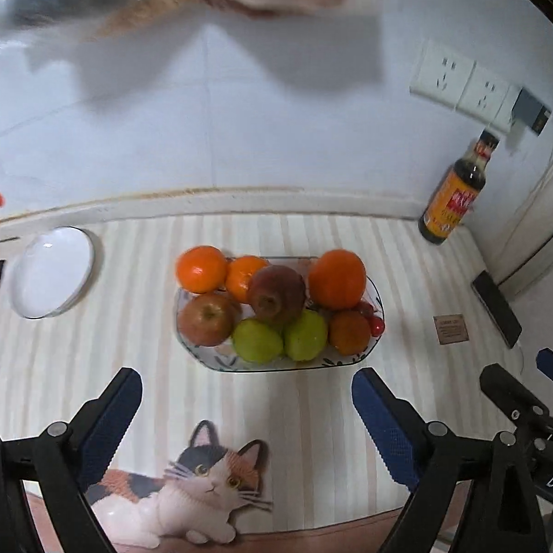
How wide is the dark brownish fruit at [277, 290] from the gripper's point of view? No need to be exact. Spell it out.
sixty-two millimetres
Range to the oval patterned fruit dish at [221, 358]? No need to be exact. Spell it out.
three hundred thirty-eight millimetres
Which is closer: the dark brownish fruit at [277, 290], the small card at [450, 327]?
the dark brownish fruit
